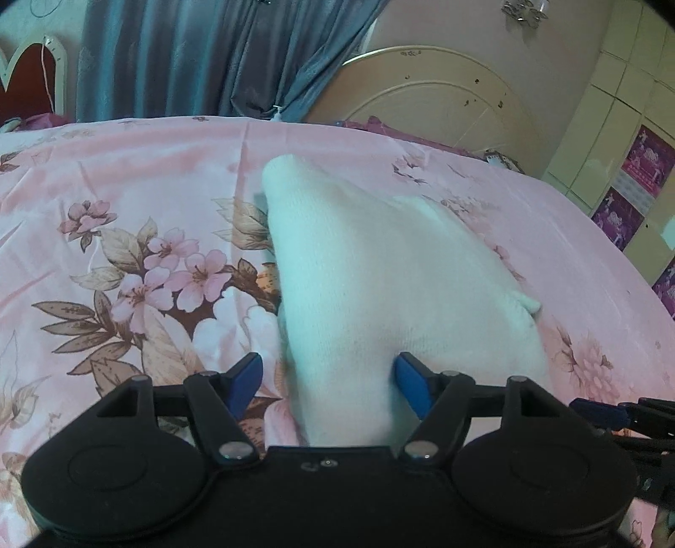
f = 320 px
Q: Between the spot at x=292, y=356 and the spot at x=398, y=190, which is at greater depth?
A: the spot at x=398, y=190
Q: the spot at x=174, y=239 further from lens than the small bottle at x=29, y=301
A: No small bottle in view, so I can't say.
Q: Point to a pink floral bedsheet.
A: x=126, y=177
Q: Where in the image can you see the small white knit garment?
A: x=359, y=274
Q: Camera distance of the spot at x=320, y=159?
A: ~36.0 cm
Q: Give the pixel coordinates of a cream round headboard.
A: x=443, y=97
